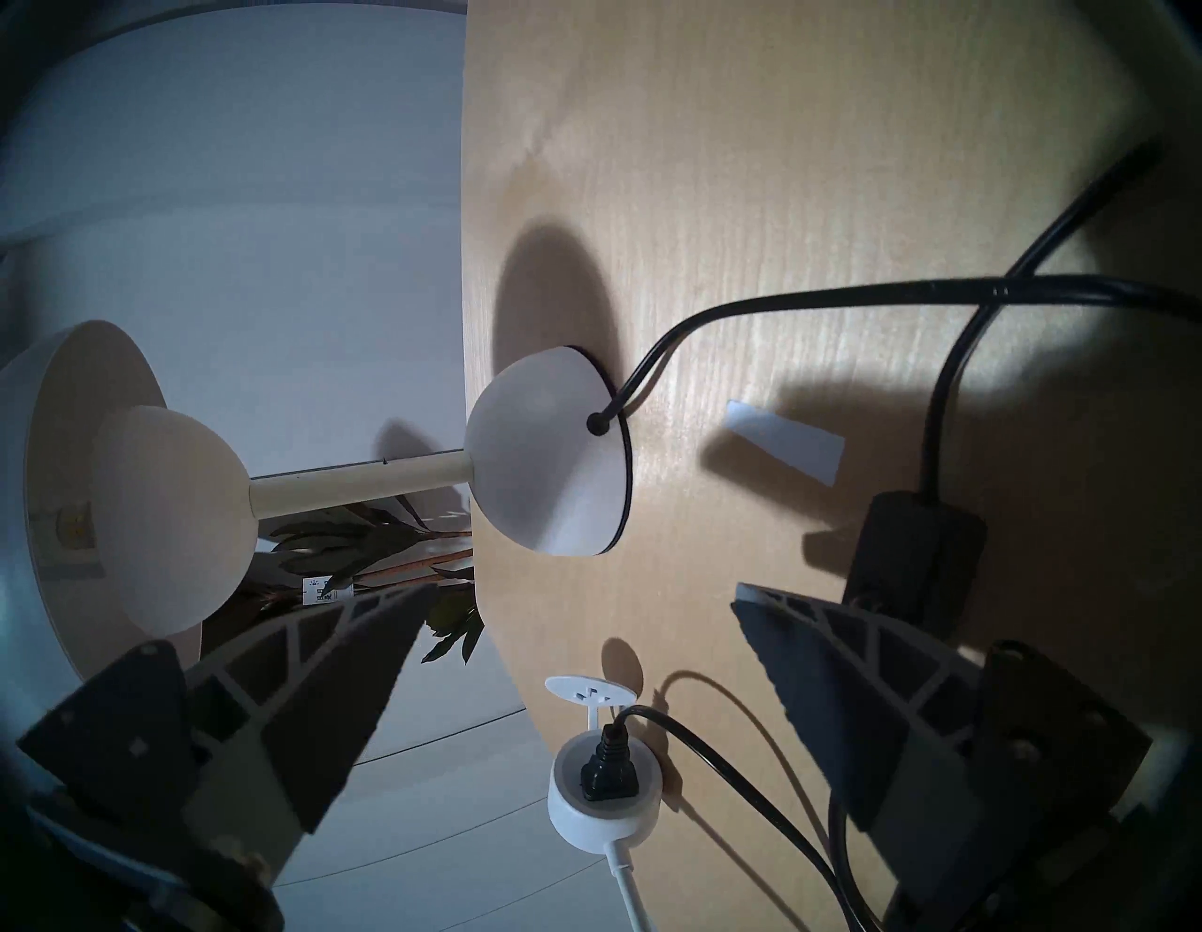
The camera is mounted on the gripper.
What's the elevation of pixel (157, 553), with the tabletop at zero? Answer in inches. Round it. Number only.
8
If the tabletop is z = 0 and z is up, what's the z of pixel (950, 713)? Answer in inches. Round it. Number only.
2
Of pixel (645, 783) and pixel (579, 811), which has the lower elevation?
pixel (645, 783)
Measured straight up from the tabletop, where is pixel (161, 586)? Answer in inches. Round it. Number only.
8
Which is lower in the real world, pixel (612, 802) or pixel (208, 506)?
pixel (612, 802)
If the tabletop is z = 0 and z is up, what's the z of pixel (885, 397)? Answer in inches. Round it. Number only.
0
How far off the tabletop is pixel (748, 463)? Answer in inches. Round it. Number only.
0
